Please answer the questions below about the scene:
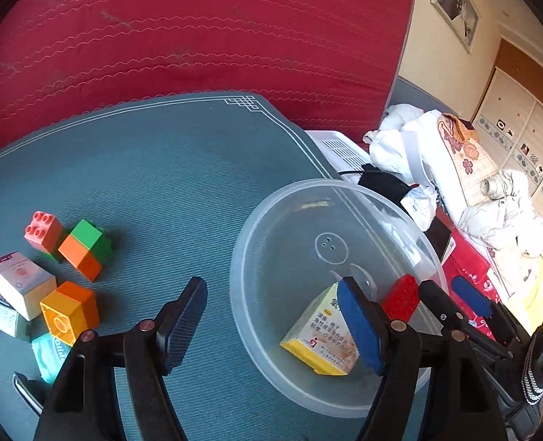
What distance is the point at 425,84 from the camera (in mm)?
1233

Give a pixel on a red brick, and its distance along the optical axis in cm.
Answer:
(400,296), 17.8 cm

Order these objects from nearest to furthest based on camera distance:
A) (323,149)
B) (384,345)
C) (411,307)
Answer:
(384,345) < (411,307) < (323,149)

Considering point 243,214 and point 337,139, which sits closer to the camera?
point 243,214

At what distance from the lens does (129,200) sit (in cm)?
21.1

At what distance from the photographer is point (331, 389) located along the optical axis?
0.411ft

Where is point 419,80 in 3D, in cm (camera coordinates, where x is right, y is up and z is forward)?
(111.0, 104.9, 116.6)

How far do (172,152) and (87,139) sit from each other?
0.577 ft

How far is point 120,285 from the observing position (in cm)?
15.5

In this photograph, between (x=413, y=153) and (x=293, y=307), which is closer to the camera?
(x=293, y=307)

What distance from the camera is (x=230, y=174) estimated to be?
10.66 inches

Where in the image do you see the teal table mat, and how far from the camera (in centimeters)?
(164, 179), 24.2 centimeters

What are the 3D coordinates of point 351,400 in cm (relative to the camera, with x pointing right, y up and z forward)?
(5.7, -12.9, 11.5)

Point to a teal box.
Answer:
[50,353]

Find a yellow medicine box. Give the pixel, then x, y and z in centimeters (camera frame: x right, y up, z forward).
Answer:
(321, 338), at (3.1, -7.4, 12.4)

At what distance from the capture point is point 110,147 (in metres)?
0.260

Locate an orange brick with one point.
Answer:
(69, 311)

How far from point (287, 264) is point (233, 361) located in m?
0.098

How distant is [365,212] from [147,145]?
1.006ft

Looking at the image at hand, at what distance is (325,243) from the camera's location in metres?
0.223

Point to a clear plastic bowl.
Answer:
[274, 233]

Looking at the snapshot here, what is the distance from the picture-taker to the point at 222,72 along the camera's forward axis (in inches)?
18.72

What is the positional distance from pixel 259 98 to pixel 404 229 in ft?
1.371
